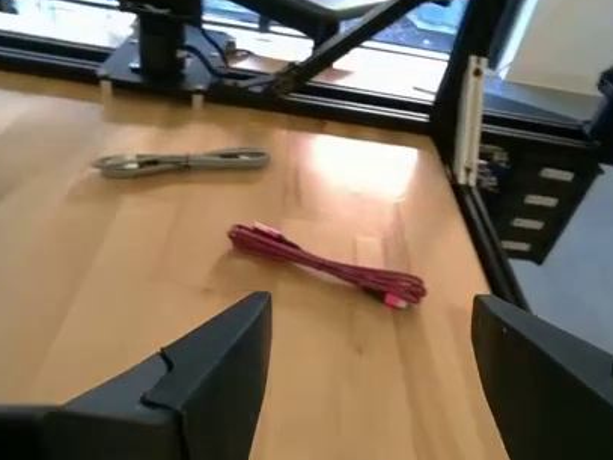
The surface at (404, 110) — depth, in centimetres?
Approx. 64.4 centimetres.
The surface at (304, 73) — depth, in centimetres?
Approx. 59.9 centimetres.
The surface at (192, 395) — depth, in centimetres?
Approx. 6.3 centimetres.
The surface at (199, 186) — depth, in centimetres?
Approx. 48.0 centimetres.
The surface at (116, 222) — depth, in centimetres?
Approx. 42.2 centimetres.
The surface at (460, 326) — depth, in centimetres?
Approx. 39.3 centimetres.
